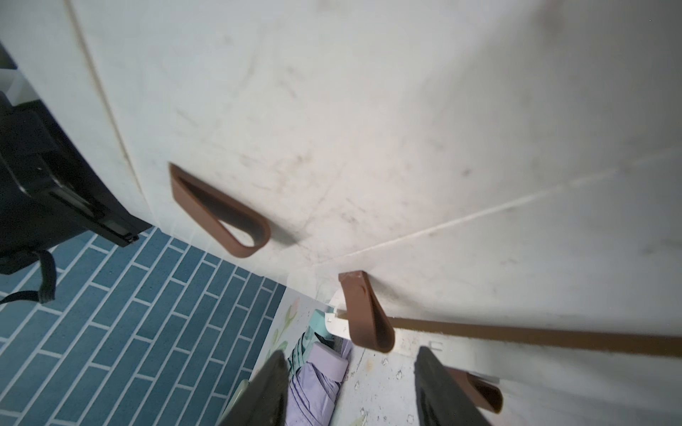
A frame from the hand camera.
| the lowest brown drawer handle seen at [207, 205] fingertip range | 0.073 metres |
